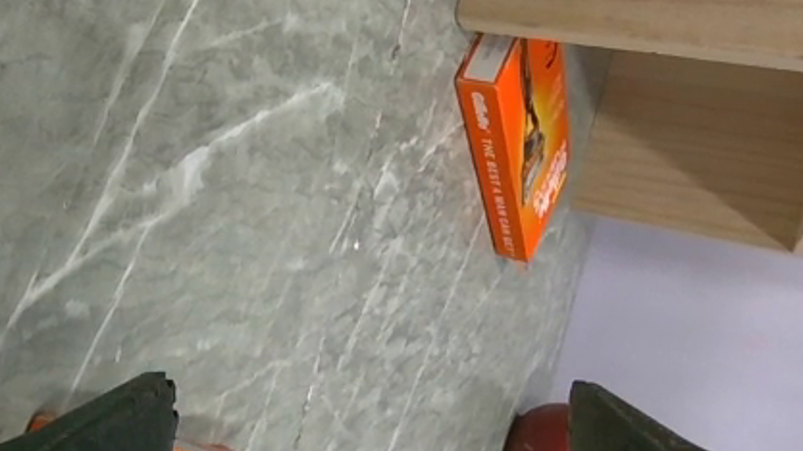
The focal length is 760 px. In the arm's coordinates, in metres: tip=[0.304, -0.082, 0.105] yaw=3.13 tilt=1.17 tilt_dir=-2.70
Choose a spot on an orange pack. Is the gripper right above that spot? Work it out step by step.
Orange pack: pixel (511, 78)
Going straight down, the gripper lands at: (27, 297)
Offset right in the picture ≈ 0.293 m
Offset up in the picture ≈ 0.009 m
Picture right, in the arm's axes = (cos(yaw), sin(yaw)) = (cos(3.13), sin(3.13)) = (-1.000, 0.012)
Picture up, in the arm's axes = (-sin(yaw), cos(yaw)) = (-0.012, -1.000)
Move = offset right * picture right + offset up * picture up = 0.293 * (-1.000, 0.012) + 0.009 * (-0.012, -1.000) = (-0.293, -0.005) m
New position = tip + move = (0.304, -0.082) + (-0.293, -0.005) = (0.011, -0.087) m
Distance to move = sqrt((-0.293)^2 + (-0.005)^2) = 0.293 m
Lined up (within 0.02 m)? 0.293 >= 0.02, so no
